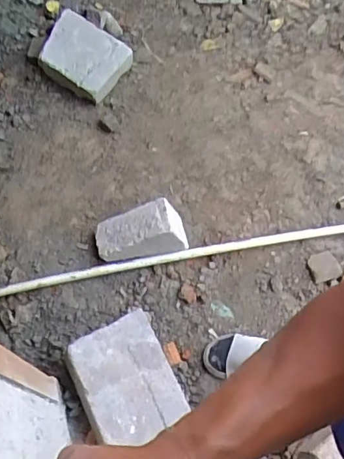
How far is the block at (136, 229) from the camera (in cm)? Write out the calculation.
Edges: (95, 241), (182, 221)
Real span ≈ 21.9 cm
Apparent span = √((182 − 95)² + (241 − 221)²) = 89 px
Focal length ≈ 500 px
Distance = focal length × real span / apparent span = 500 × 21.9 / 89 = 123.0 cm
